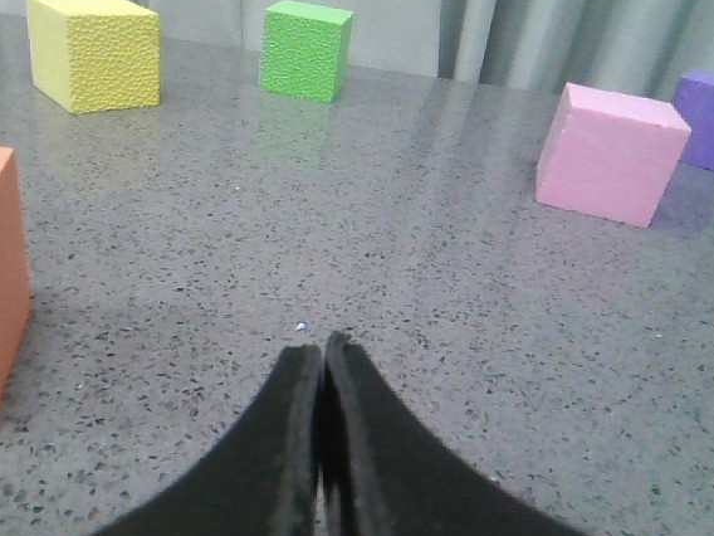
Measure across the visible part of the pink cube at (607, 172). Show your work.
Physical size ~ 7.4 cm
Edge pixels: (598, 215), (626, 95)
Apparent size = sqrt((626 - 598)**2 + (215 - 95)**2) = 123 px
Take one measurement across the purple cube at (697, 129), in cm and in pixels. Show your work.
Physical size ~ 7.6 cm
Edge pixels: (697, 68), (697, 165)
Apparent size = 165 - 68 = 97 px
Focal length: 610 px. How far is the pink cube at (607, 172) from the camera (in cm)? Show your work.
Distance = focal length * physical size / apparent size = 610 * 7.4 / 123 = 36.7 cm
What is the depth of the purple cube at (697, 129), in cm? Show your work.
Distance = focal length * physical size / apparent size = 610 * 7.6 / 97 = 47.8 cm
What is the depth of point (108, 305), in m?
0.23
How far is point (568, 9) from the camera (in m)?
0.60
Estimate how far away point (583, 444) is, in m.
0.20
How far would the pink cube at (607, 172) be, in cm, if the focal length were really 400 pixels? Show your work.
Distance = focal length * physical size / apparent size = 400 * 7.4 / 123 = 24.1 cm
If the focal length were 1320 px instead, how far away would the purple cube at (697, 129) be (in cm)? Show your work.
Distance = focal length * physical size / apparent size = 1320 * 7.6 / 97 = 103.4 cm
